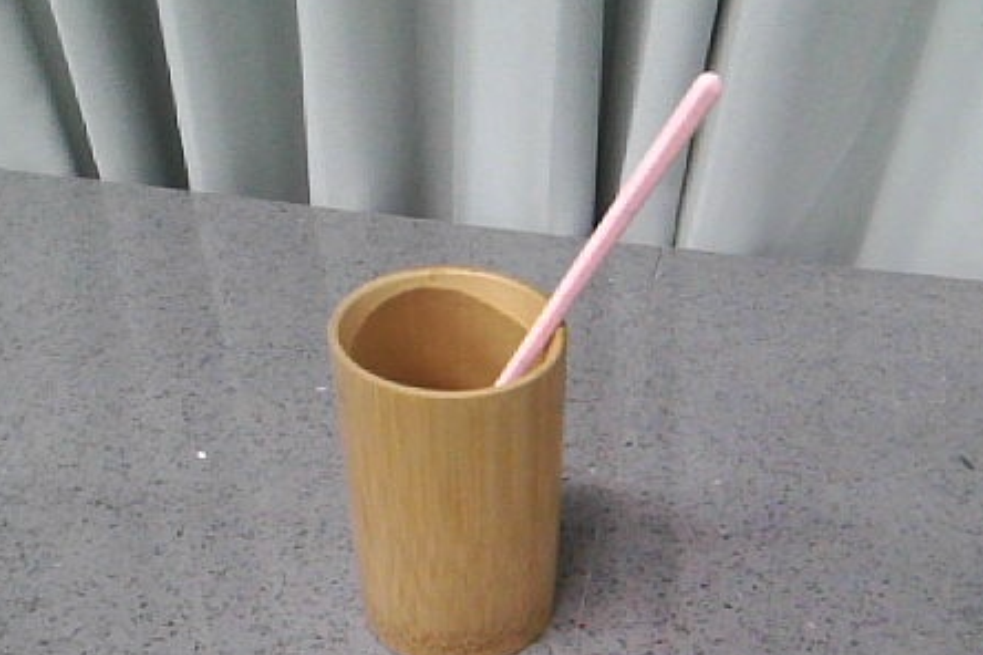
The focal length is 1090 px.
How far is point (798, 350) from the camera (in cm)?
60.2
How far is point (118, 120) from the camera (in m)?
0.715
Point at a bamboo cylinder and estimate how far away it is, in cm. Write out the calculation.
Pixel: (450, 454)
Edge pixels: (346, 466), (561, 466)
Size in pixels = 561 - 346 = 215 px
True size: about 7.4 cm
Depth = focal length * true size / size in pixels = 1090 * 7.4 / 215 = 37.5 cm
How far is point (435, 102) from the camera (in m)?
0.695
